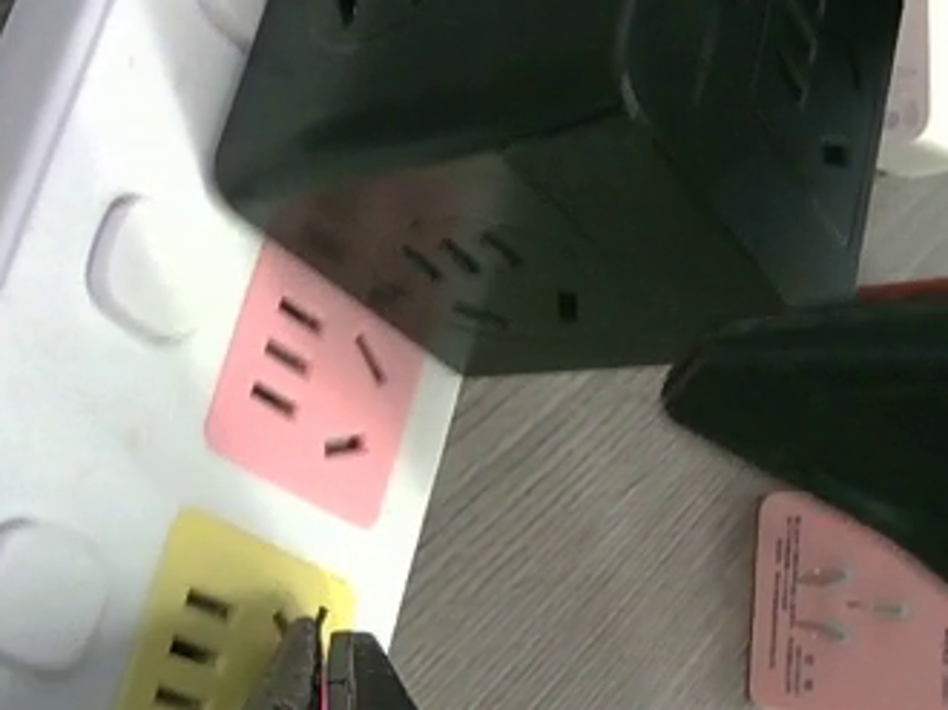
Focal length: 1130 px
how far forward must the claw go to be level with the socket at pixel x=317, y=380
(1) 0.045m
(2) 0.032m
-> (2)
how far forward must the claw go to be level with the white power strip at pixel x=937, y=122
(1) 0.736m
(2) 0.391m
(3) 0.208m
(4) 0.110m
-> (3)
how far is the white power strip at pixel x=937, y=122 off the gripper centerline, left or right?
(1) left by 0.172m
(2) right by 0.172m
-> (2)
